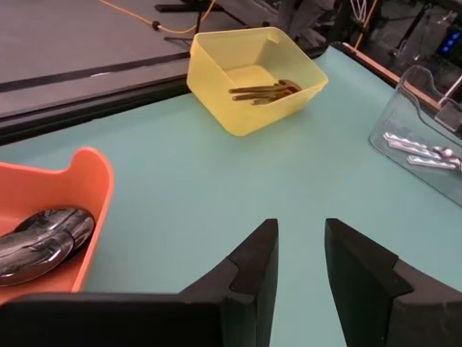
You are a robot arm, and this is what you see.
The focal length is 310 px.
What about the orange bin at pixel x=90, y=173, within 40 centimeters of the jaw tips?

Yes

